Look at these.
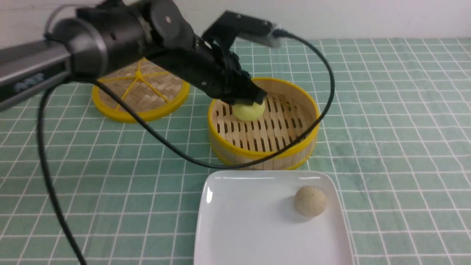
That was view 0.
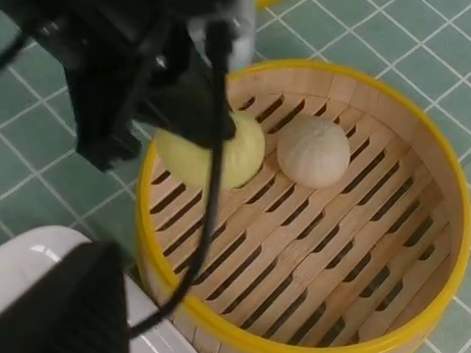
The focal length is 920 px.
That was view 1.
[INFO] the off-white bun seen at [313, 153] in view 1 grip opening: 2.0 inches.
